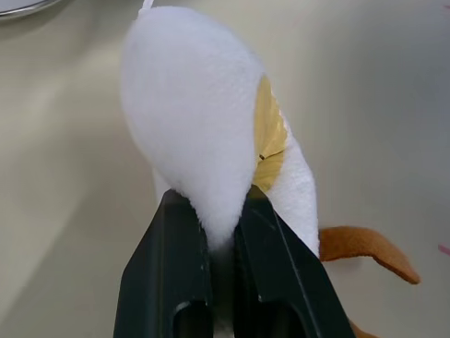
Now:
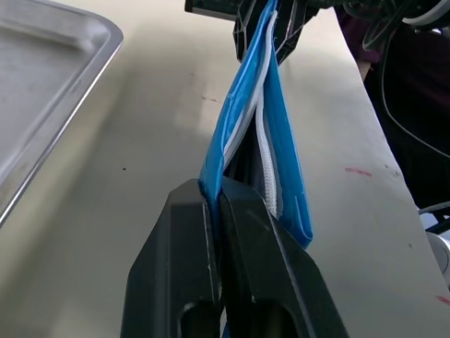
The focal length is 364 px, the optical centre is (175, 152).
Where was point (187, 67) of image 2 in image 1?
out of view
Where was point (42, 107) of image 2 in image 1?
out of view
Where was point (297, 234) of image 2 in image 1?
on the gripper
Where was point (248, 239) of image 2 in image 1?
on the gripper
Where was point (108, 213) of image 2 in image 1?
out of view
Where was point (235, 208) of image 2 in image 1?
on the gripper
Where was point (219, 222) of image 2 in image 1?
on the gripper
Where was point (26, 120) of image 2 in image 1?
out of view
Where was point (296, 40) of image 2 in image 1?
out of view
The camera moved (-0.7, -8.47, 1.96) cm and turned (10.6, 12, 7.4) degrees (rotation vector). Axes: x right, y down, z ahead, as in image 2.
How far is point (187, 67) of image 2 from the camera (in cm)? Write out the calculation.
Match in image 1: out of view, so can't triangulate
Depth by eye ≈ 33.0 cm
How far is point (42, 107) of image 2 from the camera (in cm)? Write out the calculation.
Match in image 1: out of view, so can't triangulate
Depth by eye ≈ 24.8 cm
